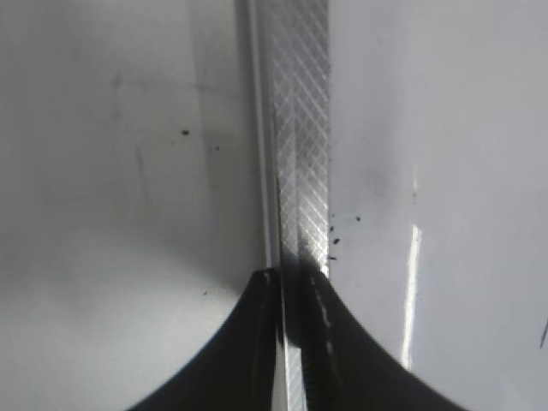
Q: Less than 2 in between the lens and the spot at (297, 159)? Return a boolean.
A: False
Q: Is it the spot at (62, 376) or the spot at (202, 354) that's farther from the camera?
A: The spot at (62, 376) is farther.
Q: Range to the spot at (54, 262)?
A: The spot at (54, 262) sits about 4.1 in away.
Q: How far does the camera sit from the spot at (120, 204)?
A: Its depth is about 4.1 in.
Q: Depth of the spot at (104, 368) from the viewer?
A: Close to 4.7 in.
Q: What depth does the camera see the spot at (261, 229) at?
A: It's roughly 4.7 in from the lens.
